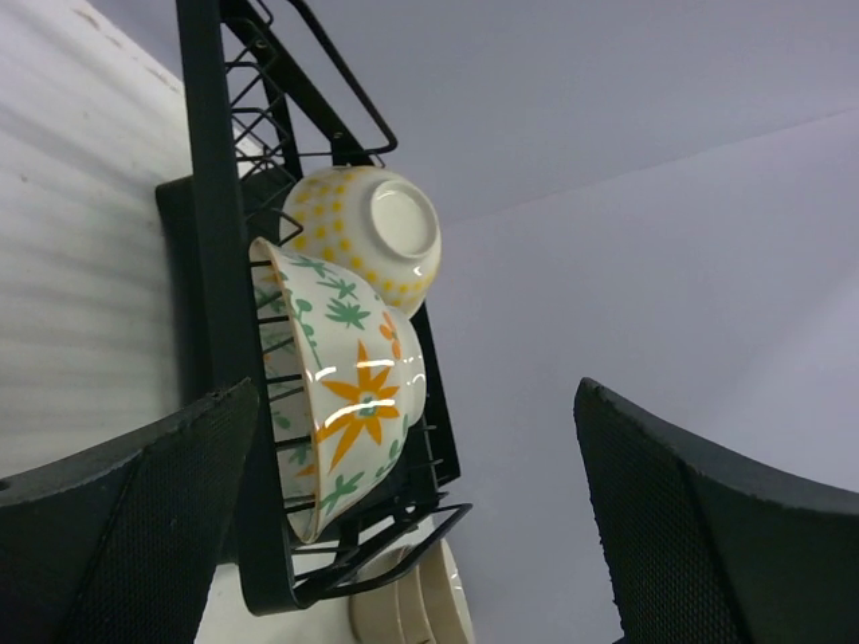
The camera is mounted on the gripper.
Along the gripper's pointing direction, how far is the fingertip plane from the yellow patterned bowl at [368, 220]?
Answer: 6.9 inches
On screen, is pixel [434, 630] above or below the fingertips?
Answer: below
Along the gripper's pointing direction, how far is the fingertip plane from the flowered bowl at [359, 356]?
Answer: 1.2 inches
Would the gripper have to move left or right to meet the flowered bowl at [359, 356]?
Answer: left
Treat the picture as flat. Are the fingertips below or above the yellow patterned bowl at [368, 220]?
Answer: below
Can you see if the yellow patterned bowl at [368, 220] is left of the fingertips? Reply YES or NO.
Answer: YES
